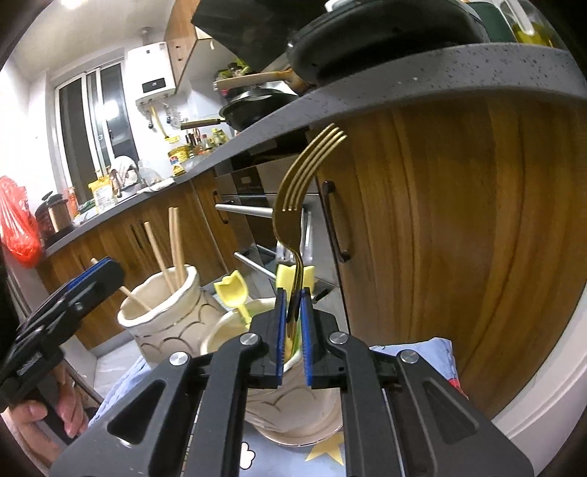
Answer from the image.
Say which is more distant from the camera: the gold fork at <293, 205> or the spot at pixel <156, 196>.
spot at pixel <156, 196>
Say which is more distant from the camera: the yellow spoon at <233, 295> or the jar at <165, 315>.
yellow spoon
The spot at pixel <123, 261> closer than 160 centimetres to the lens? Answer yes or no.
Yes
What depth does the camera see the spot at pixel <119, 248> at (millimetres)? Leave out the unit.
1017
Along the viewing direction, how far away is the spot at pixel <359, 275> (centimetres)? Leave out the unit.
40.5
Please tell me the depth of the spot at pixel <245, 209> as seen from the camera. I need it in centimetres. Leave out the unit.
58.6
